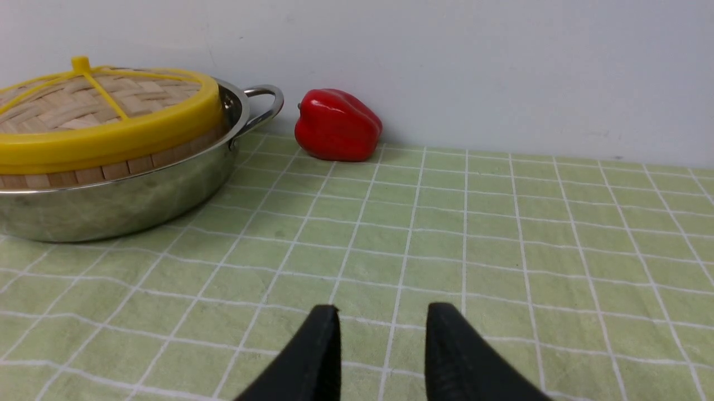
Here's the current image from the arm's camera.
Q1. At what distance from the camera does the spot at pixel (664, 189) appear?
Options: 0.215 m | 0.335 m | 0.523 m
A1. 0.523 m

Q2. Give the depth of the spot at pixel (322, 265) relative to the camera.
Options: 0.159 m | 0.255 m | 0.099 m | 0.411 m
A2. 0.411 m

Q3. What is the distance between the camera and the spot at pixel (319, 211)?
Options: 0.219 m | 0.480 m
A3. 0.480 m

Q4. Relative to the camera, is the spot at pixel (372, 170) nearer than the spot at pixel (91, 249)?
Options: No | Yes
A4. No

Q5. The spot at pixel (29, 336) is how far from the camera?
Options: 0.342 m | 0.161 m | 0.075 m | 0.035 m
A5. 0.342 m

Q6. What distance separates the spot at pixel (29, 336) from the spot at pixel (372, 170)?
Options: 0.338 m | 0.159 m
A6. 0.338 m

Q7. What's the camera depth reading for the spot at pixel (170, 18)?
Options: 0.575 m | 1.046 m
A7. 0.575 m

